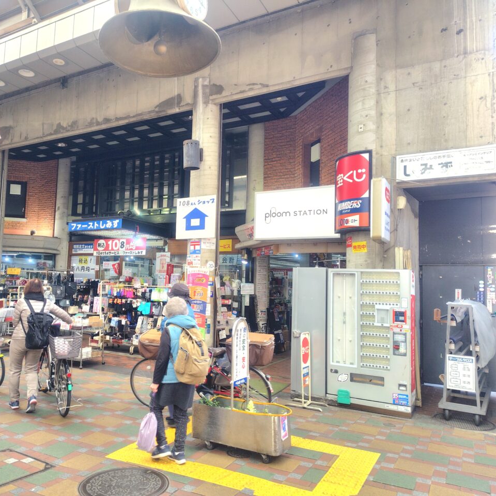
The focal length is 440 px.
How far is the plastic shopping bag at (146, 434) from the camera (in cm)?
390.0
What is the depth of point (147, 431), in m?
3.83
